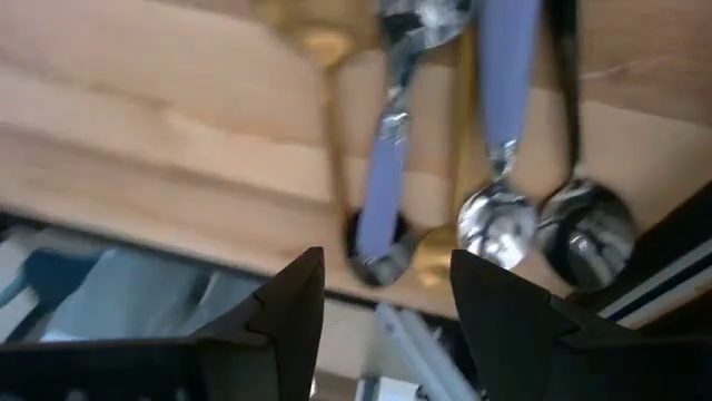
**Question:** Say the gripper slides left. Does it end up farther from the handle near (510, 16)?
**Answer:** Yes.

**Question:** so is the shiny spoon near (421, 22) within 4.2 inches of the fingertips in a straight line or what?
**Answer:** Yes.

